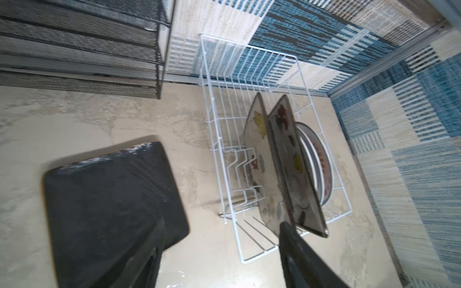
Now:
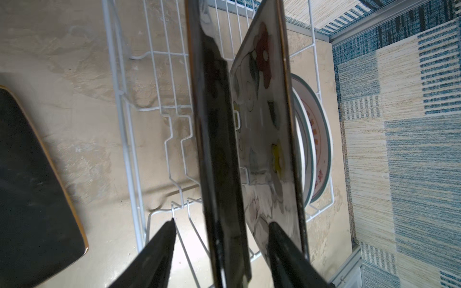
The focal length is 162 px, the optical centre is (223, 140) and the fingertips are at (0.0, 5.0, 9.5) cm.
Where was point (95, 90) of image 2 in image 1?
[189, 140]
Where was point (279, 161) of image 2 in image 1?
[298, 162]
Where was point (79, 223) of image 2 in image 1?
[186, 214]
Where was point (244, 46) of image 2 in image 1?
[273, 112]
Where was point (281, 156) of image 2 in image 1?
[299, 160]
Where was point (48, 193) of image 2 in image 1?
[172, 195]
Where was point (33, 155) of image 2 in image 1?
[166, 174]
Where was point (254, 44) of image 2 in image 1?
[278, 112]
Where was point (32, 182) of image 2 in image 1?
[165, 188]
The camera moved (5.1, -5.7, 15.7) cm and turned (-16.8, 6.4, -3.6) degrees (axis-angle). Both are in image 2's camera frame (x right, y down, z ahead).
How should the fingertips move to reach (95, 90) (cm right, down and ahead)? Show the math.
In image 1: (189, 140)
Lens distortion: small
Without the rotation = (189, 140) rotated by (16.8, -6.4, 3.6) degrees = (169, 87)
Parallax in x = 169 - 95 = 74 px
Pixels from centre = 169 - 223 = -54 px
Depth = (focal length * move right - pixels from centre * move ahead) / parallax = (162 * 5.1 - (-54) * 15.7) / 74 = (826.2 - (-847.8)) / 74 = 1674 / 74 = 22.6 cm
Right of the camera: about -17.8 cm
Down from the camera: about -6.5 cm
From the fingertips = (right, down, depth) - fingertips = (-17.8, -6.5, 22.6) - (0.0, 5.0, 9.5) = (-17.8, -11.5, 13.1) cm
Would the fingertips close on that exact spot? no
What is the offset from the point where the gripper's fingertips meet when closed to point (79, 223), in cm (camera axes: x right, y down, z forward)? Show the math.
In image 1: (186, 214)
Lens distortion: small
Without the rotation = (186, 214) rotated by (16.8, -6.4, 3.6) degrees = (167, 161)
Parallax in x = 167 - 79 = 88 px
Pixels from centre = 167 - 223 = -56 px
Depth = (focal length * move right - pixels from centre * move ahead) / parallax = (162 * 5.1 - (-56) * 15.7) / 88 = (826.2 - (-879.2)) / 88 = 1705.4 / 88 = 19.4 cm
Right of the camera: about -17.3 cm
Down from the camera: about 9.4 cm
From the fingertips = (right, down, depth) - fingertips = (-17.3, 9.4, 19.4) - (0.0, 5.0, 9.5) = (-17.3, 4.4, 9.9) cm
Would the fingertips close on that exact spot? no
